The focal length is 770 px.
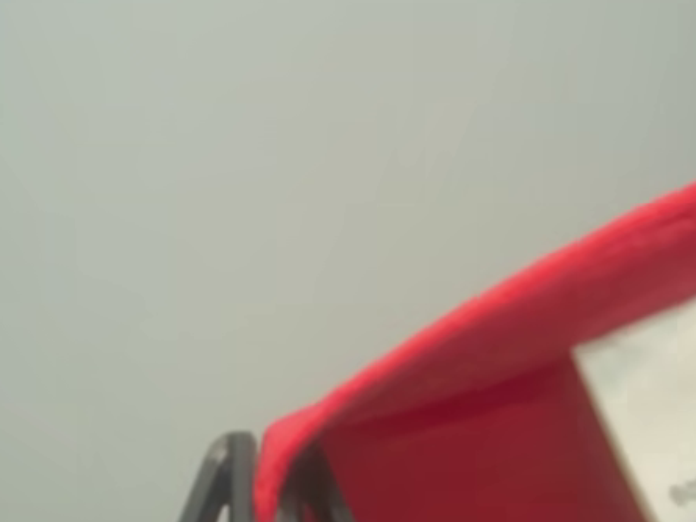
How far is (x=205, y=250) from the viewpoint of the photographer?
0.591 metres

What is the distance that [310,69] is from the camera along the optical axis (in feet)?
1.927

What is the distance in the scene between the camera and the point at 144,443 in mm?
602

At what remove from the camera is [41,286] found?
57.2cm

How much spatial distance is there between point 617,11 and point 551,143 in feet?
0.336

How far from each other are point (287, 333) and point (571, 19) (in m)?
0.314

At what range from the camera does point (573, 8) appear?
0.616 meters

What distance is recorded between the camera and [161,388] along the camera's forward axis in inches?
23.55

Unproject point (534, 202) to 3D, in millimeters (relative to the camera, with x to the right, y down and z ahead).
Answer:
(143, -43, 632)

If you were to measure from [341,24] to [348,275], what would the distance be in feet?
0.595

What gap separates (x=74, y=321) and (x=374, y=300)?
236mm

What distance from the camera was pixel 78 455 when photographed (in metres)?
0.594

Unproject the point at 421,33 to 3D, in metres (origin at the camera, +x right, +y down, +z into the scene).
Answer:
(0.050, -0.162, 0.599)

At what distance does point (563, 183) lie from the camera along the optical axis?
2.080ft

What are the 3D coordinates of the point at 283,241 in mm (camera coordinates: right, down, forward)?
(-51, -14, 601)

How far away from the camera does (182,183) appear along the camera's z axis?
0.581 meters

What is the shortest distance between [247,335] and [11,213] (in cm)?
19.9

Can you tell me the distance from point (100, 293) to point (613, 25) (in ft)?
1.422
